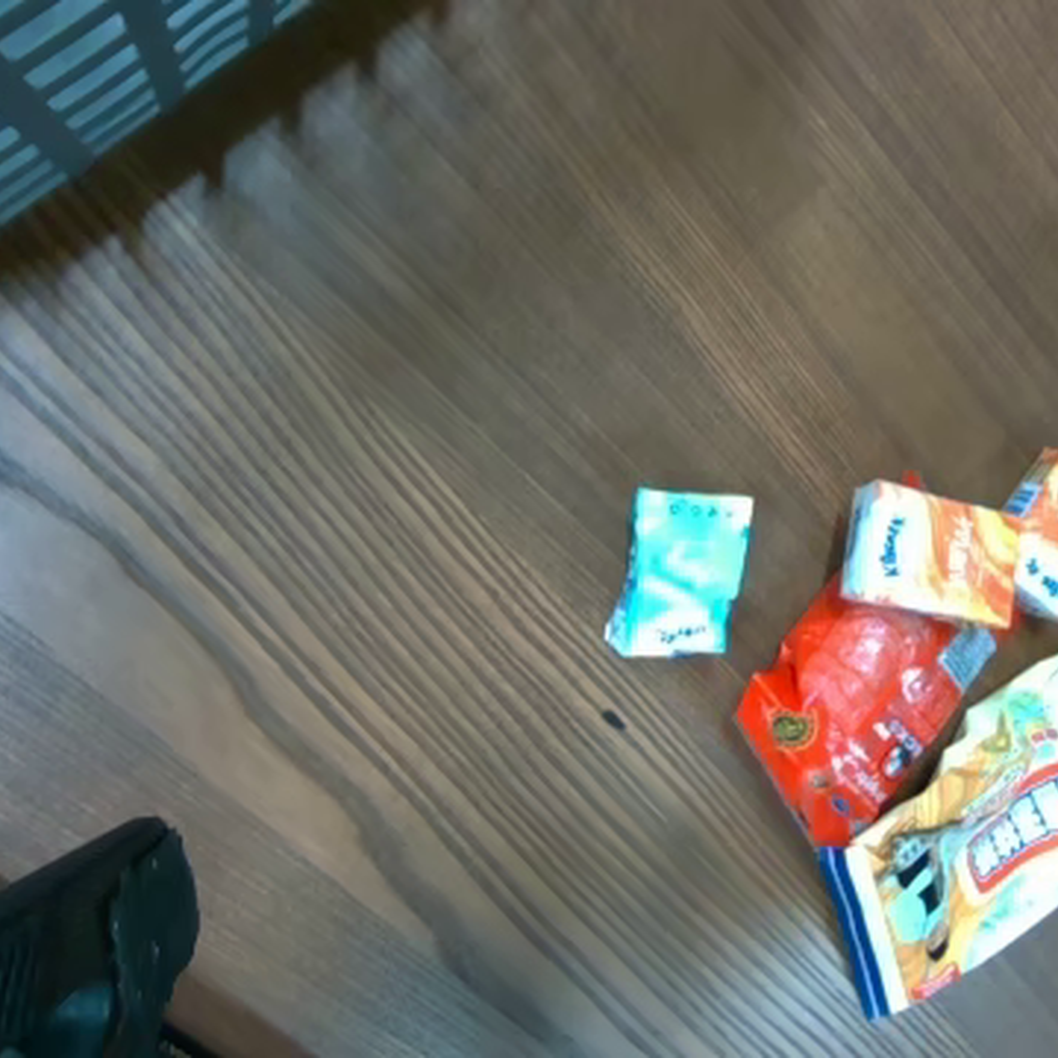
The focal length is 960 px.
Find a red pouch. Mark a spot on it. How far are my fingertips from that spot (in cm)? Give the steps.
Where the fingertips would meet: pixel (658, 870), depth ≈ 9.5 cm
Red pouch: pixel (847, 706), depth ≈ 43.0 cm
Forward = object depth − fingertip depth = 43.0 − 9.5 = 33.5 cm
Right of the fingertips ≈ 8.2 cm
Down from the fingertips ≈ 4.5 cm
Straight-line distance = √(forward² + right² + down²) = √(33.5² + 8.2² + 4.5²) = 34.8 cm
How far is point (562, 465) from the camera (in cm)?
41.1
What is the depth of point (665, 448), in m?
0.43
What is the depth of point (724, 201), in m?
0.42
